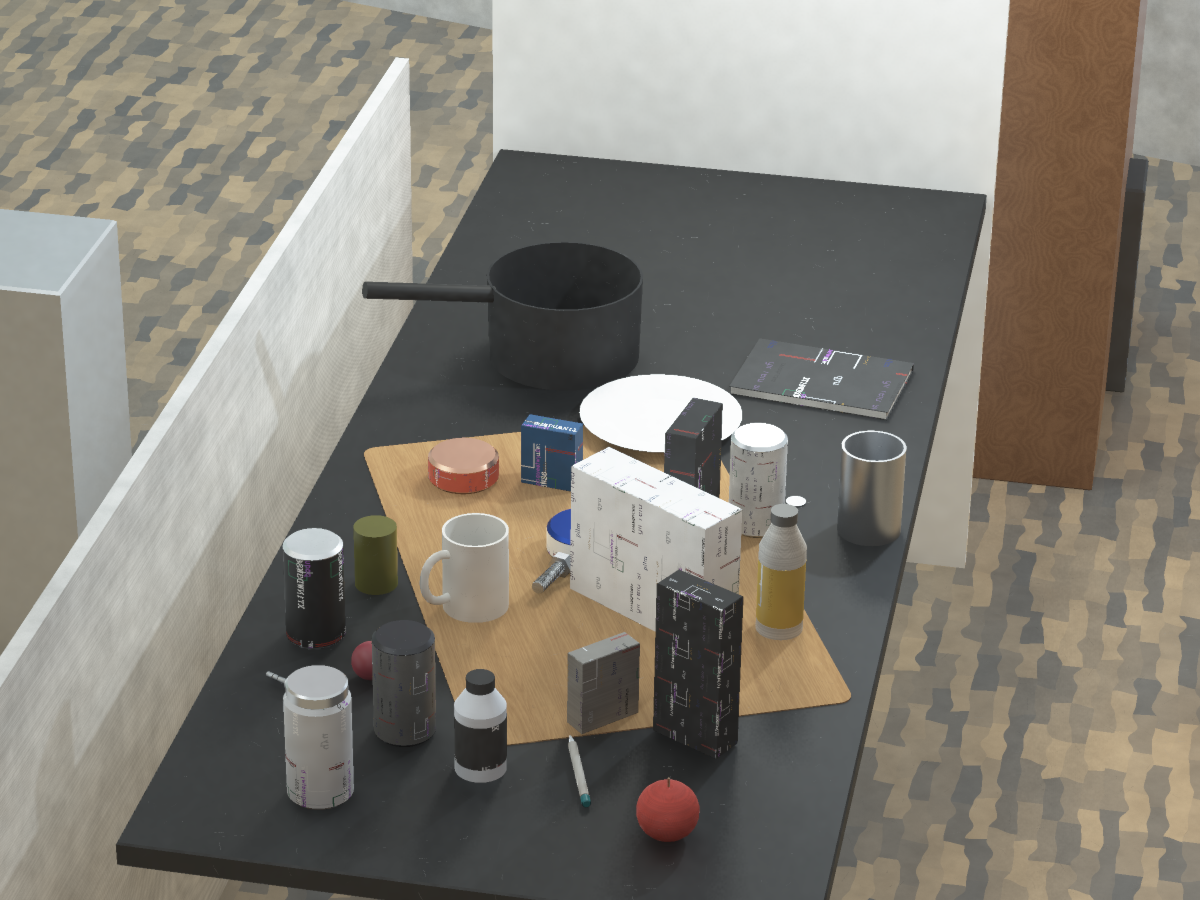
Estimate the distance between the camera and the box at pixel <550, 451>.
=> 3.94 m
What's the camera's distance to the plate at pixel <650, 409>?
=> 4.14 m
How far does the spot at <1051, 615> lie from the point of view of this shot?
=> 4.91 m
Could you figure out which of the spot at <12, 294> and the cylinder at pixel <375, 555> is farther away?
=> The spot at <12, 294>
